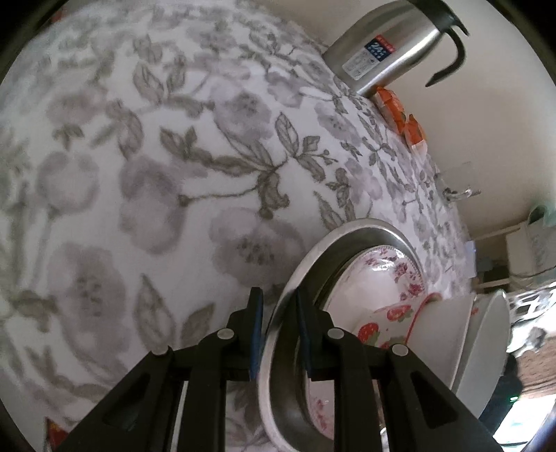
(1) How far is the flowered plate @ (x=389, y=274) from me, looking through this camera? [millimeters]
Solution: 189 mm or so.
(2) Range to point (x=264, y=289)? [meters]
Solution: Somewhere near 0.147 m.
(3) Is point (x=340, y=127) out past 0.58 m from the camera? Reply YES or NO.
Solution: NO.
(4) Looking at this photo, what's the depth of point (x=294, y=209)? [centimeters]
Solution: Somewhere near 17.3 cm.
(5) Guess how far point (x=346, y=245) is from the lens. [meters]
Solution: It's roughly 0.147 m from the lens.
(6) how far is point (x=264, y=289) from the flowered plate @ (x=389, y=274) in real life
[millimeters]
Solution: Somewhere around 127 mm.
